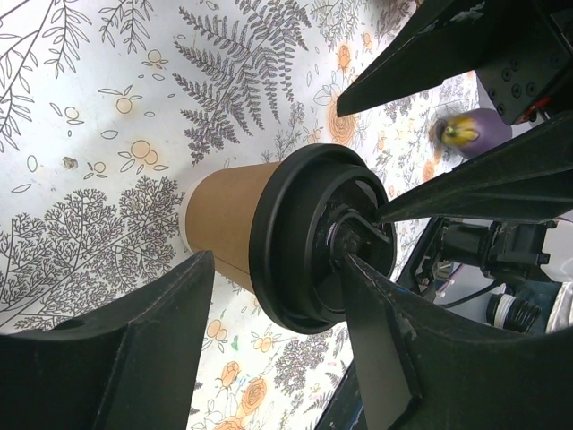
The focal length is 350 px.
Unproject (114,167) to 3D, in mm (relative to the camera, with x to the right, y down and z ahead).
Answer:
(-89, -27, 187)

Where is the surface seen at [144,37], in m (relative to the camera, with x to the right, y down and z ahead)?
(-0.073, -0.099, 0.189)

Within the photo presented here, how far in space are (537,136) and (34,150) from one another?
20.6 centimetres

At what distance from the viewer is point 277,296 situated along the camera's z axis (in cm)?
14.0

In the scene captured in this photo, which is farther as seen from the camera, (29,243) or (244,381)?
(244,381)

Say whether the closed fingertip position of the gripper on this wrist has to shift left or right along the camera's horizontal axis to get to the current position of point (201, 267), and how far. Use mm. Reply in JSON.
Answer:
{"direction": "left", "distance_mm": 27}

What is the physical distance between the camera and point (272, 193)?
137mm

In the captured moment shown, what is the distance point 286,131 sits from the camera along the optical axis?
0.278 metres

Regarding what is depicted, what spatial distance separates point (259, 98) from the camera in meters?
0.252

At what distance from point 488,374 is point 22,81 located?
196mm

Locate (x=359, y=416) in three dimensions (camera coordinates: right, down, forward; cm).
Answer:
(10.0, 24.6, 43.3)

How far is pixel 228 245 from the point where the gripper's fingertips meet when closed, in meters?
0.025

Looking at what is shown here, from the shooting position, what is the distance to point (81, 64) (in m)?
0.170

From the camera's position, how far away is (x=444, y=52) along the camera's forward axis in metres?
0.167

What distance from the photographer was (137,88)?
0.191 meters

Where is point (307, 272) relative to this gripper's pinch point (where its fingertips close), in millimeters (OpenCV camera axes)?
(12, 3, -16)

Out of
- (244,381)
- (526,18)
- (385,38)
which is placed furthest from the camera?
(385,38)

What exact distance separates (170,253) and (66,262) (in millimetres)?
58

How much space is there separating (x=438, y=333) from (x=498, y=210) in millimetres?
123

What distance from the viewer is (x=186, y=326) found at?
10.7 centimetres

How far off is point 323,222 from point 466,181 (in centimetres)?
5.8

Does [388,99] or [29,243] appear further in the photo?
[388,99]

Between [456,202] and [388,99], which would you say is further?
[388,99]

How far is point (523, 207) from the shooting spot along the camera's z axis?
16.1cm

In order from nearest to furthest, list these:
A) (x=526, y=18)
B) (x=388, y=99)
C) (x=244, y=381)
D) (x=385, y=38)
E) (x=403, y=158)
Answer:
(x=526, y=18), (x=388, y=99), (x=244, y=381), (x=385, y=38), (x=403, y=158)

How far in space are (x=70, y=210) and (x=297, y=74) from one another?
19.3 cm

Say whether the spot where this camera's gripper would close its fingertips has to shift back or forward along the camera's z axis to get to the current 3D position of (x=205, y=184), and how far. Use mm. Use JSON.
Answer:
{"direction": "forward", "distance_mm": 60}
